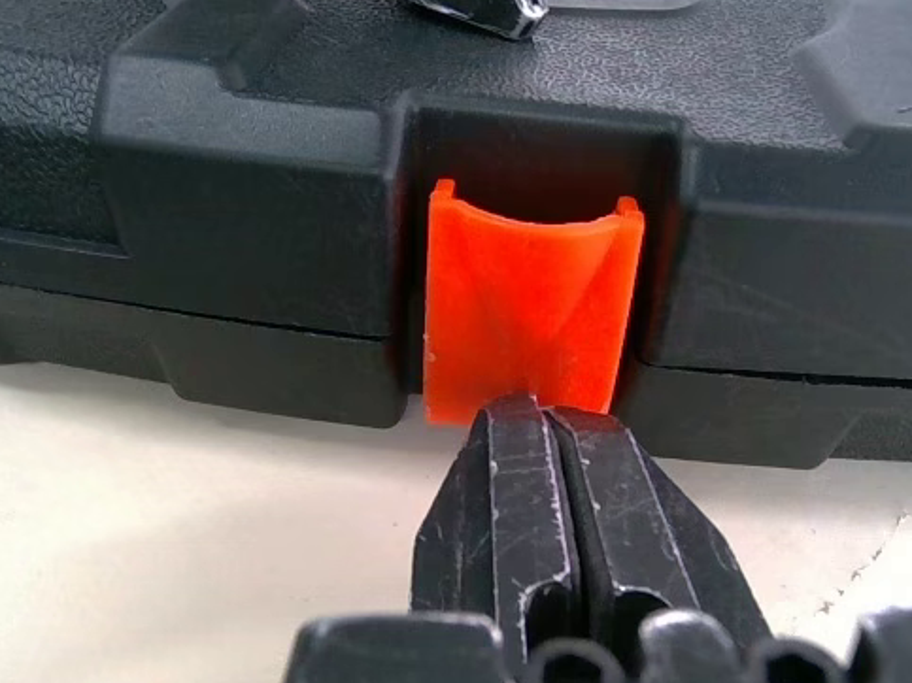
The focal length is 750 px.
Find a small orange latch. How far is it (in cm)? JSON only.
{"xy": [529, 300], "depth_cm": 9.3}
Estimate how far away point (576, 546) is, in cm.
6.8
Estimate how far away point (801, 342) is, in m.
0.105
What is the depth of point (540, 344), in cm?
9.6
